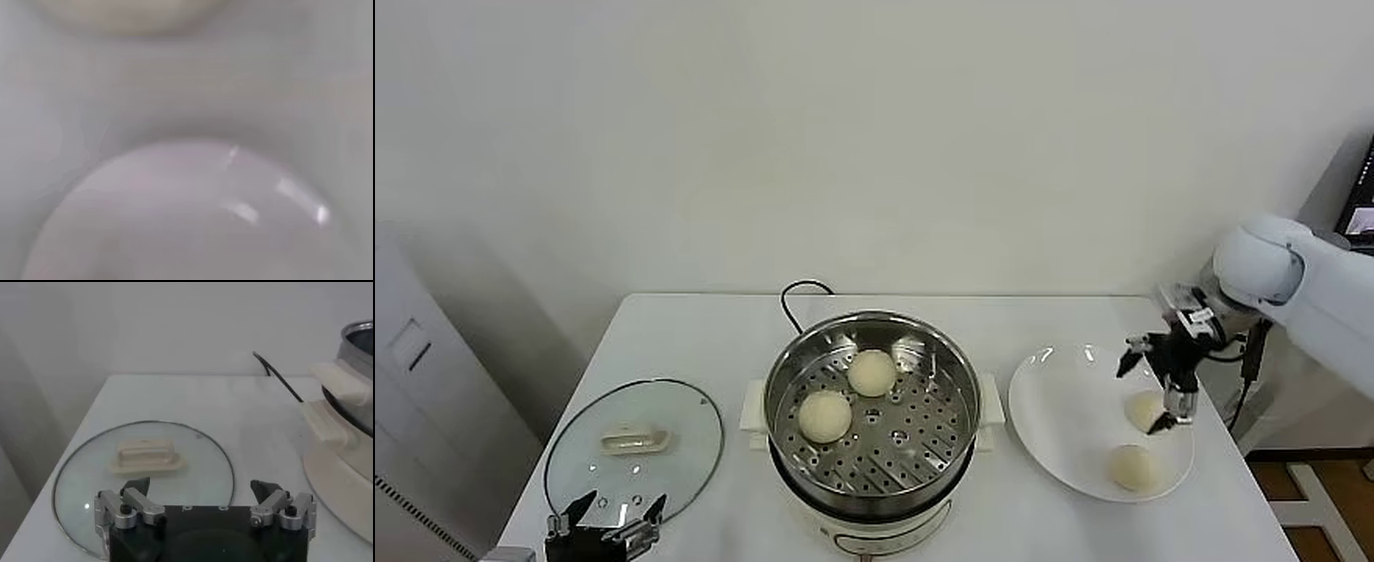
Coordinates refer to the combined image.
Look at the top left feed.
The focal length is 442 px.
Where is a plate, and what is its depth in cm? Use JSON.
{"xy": [187, 204], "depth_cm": 41.2}
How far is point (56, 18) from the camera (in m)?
0.427
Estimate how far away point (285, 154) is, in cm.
43.7
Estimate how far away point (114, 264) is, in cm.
40.3
